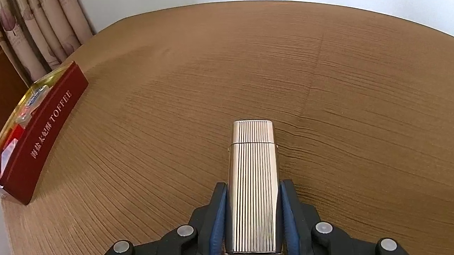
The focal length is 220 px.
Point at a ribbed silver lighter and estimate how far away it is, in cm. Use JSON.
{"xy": [252, 186], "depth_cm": 11.2}
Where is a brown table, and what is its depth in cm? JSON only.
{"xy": [398, 140], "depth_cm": 15.4}
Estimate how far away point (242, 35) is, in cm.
29.5
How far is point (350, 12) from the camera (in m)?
0.308
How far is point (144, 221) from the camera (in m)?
0.144
